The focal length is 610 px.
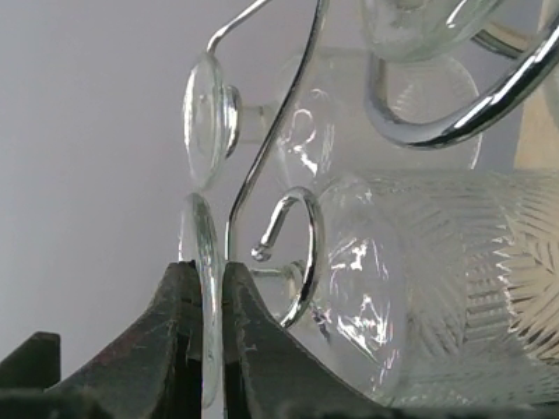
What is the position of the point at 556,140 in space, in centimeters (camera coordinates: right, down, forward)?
(23.9, -6.1, 54.3)

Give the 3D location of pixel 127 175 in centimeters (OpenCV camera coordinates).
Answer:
(-14.5, -3.3, 56.3)

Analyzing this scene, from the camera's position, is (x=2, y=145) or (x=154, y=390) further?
(x=2, y=145)

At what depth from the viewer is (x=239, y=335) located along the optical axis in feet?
0.317

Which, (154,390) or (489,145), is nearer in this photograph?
(154,390)

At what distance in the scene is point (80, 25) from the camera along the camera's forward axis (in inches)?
20.70

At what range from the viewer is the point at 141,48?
544 mm

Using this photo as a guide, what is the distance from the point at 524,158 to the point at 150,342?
0.552m

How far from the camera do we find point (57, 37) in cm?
52.2

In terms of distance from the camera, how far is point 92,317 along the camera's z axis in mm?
581

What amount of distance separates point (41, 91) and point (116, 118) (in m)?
0.071

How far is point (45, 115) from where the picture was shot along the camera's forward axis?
1.746ft

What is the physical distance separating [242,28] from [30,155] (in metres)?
0.232

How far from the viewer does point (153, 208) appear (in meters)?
0.576

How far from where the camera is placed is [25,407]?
33mm

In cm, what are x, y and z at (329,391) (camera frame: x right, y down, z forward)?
(0.6, 2.3, 7.7)

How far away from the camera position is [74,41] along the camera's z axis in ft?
1.729

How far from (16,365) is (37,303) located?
298 mm

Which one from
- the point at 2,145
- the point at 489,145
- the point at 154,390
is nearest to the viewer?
the point at 154,390

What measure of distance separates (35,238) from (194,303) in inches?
19.24

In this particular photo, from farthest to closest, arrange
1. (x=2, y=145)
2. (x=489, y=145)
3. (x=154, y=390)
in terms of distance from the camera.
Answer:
(x=489, y=145) > (x=2, y=145) > (x=154, y=390)

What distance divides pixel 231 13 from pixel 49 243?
0.276 meters
